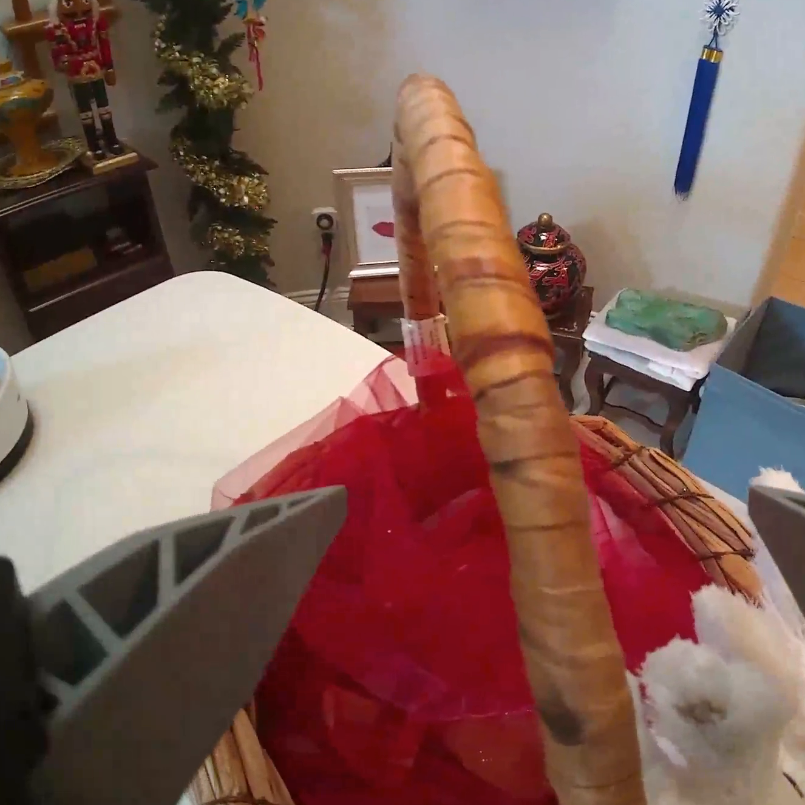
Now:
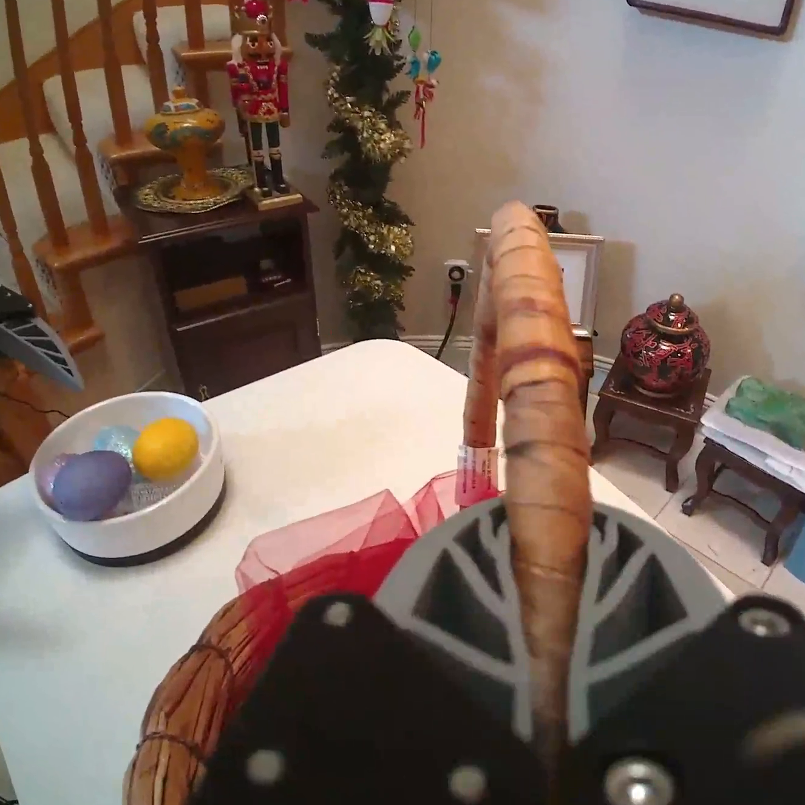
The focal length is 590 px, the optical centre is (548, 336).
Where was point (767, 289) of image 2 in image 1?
[634, 200]
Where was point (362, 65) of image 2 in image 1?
[183, 10]
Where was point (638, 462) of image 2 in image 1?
hidden
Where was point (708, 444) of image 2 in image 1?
[592, 358]
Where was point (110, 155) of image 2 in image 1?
out of view
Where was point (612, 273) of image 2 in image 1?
hidden
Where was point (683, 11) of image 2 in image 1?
out of view
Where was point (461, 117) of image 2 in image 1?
[304, 57]
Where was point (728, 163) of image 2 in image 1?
[581, 76]
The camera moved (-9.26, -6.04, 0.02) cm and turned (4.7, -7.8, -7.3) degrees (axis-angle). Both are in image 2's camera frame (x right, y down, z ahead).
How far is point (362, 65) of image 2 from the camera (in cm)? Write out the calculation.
Match in image 1: (183, 10)
Lens distortion: too large to triangulate
Depth by eye ~ 116.3 cm
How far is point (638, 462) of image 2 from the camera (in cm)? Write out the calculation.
Match in image 1: hidden, so can't triangulate
Depth by eye ~ 161.4 cm
